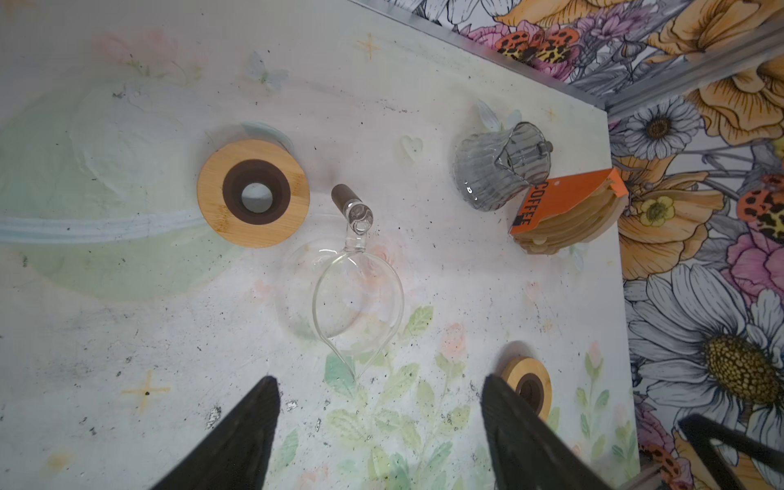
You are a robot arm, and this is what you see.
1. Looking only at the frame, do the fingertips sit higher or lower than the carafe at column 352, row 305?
Lower
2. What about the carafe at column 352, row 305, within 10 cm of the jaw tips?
No
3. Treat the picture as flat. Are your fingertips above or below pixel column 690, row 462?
Above
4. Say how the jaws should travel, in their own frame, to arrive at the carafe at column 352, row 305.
Left 3.2 cm / down 12.6 cm / forward 19.4 cm
